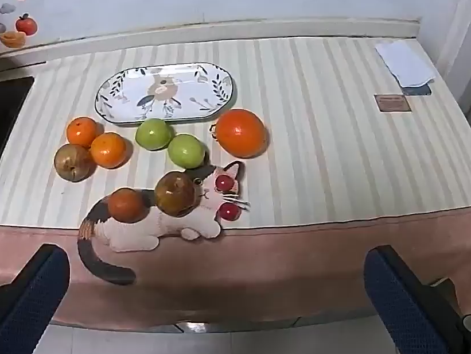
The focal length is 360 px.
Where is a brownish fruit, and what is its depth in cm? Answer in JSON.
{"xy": [175, 192], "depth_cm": 51.2}
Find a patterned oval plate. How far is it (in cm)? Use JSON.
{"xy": [168, 91], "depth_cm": 70.7}
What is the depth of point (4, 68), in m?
0.833
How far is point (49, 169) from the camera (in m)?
0.619
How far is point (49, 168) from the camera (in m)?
0.619
